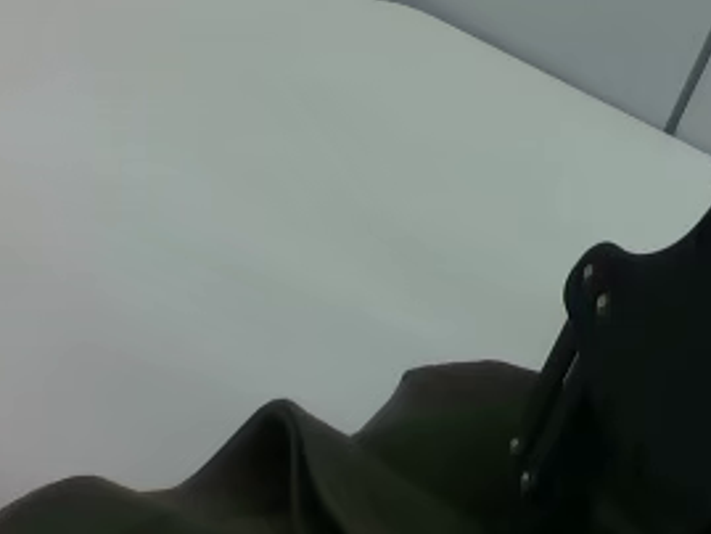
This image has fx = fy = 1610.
- What's the z-distance of pixel x=151, y=91 from the camera?
- about 66.1 centimeters
- Could you estimate how far pixel x=537, y=527 is from the camera?
- about 37.6 centimeters
- Which is the far one, pixel x=556, y=149 or pixel x=136, y=307?
- pixel x=556, y=149
